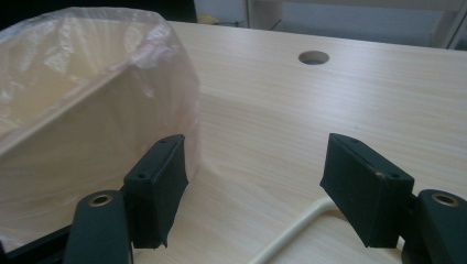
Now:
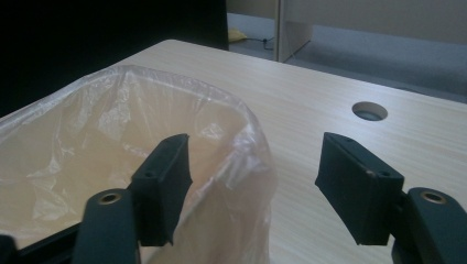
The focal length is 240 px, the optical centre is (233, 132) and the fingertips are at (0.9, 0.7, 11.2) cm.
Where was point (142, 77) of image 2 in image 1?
[81, 17]
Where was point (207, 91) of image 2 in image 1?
[132, 13]
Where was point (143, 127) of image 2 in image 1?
[86, 58]
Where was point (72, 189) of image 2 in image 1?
[26, 118]
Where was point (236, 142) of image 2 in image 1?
[147, 38]
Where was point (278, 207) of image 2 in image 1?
[225, 137]
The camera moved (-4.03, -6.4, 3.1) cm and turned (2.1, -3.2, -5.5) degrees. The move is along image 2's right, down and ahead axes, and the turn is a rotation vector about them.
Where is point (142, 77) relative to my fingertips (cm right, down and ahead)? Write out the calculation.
Same point in image 1: (81, 17)
Lens distortion: small
Without the rotation = (81, 17) rotated by (-2.1, 3.2, 5.5) degrees = (112, 18)
Parallax in y = 18 − 77 = -59 px
Pixels from centre = 18 − 132 = -114 px
Depth = (focal length × move down − pixels from centre × move ahead) ÷ parallax = (240 × (-6.4) − (-114) × 3.1) ÷ (-59) = (-1536 − (-353.4)) ÷ (-59) = -1182.6 ÷ (-59) = 20.0 cm
Right of the camera = (x − centre x) × depth ÷ focal length = (142 − 233) × 20.0 ÷ 240 = -7.6 cm
Down from the camera = (y − centre y) × depth ÷ focal length = (77 − 132) × 20.0 ÷ 240 = -4.6 cm
Offset = (right, down, depth) − fingertips = (-7.6, -4.6, 20.0) − (0.9, 0.7, 11.2) = (-8.5, -5.3, 8.8) cm
Between the fingers? no
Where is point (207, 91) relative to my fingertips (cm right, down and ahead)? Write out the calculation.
Same point in image 1: (132, 13)
Lens distortion: small
Without the rotation = (132, 13) rotated by (-2.1, 3.2, 5.5) degrees = (160, 18)
Parallax in y = 18 − 91 = -73 px
Pixels from centre = 18 − 132 = -114 px
Depth = (focal length × move down − pixels from centre × move ahead) ÷ parallax = (240 × (-6.4) − (-114) × 3.1) ÷ (-73) = (-1536 − (-353.4)) ÷ (-73) = -1182.6 ÷ (-73) = 16.2 cm
Right of the camera = (x − centre x) × depth ÷ focal length = (207 − 233) × 16.2 ÷ 240 = -1.8 cm
Down from the camera = (y − centre y) × depth ÷ focal length = (91 − 132) × 16.2 ÷ 240 = -2.8 cm
Offset = (right, down, depth) − fingertips = (-1.8, -2.8, 16.2) − (0.9, 0.7, 11.2) = (-2.7, -3.5, 5.0) cm
Between the fingers? no
